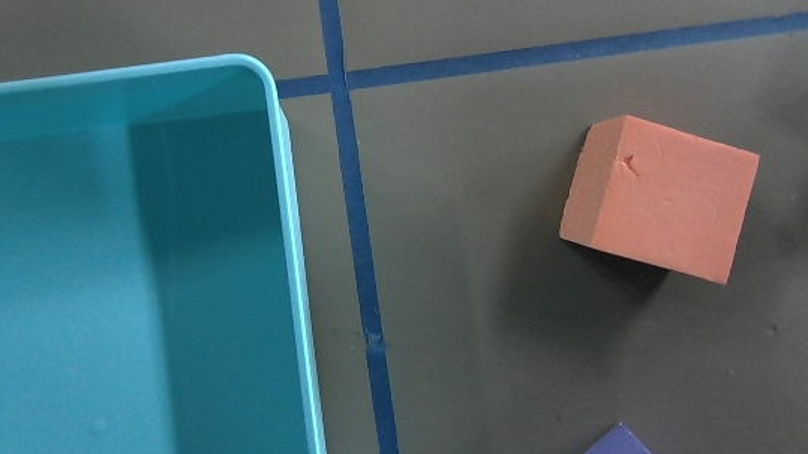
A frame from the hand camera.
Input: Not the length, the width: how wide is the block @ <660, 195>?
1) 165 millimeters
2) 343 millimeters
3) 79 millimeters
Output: 3
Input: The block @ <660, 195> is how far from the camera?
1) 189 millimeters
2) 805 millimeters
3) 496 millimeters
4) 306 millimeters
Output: 4
